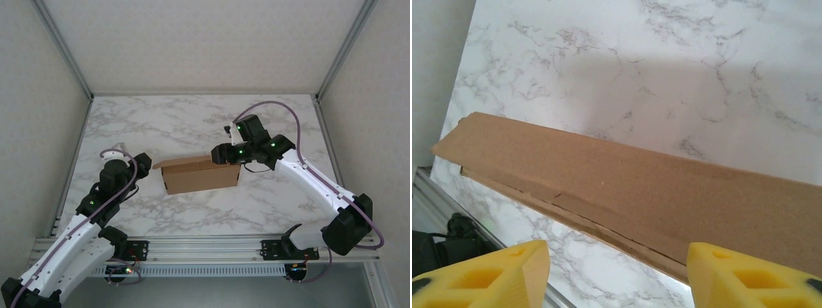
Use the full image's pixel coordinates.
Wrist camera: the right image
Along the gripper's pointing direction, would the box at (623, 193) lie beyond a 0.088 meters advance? no
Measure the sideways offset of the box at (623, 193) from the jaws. right 0.003 meters
